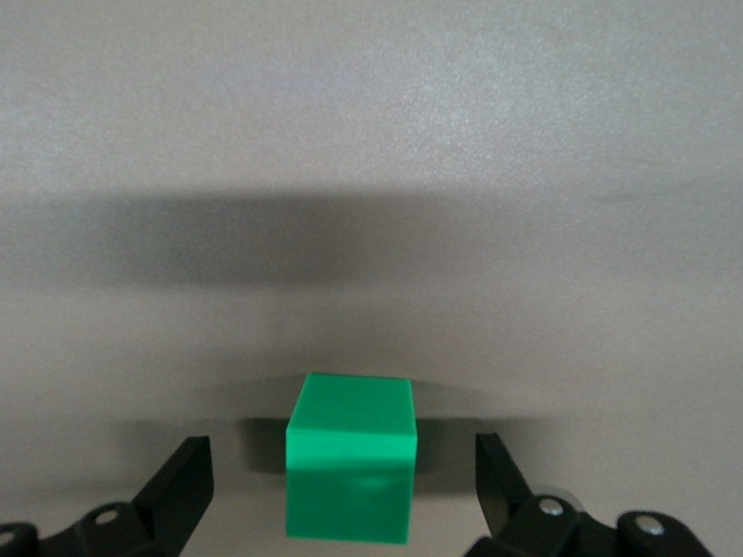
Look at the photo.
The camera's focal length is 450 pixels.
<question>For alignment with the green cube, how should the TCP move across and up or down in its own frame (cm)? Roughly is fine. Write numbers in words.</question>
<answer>Right: zero centimetres, up: two centimetres.</answer>
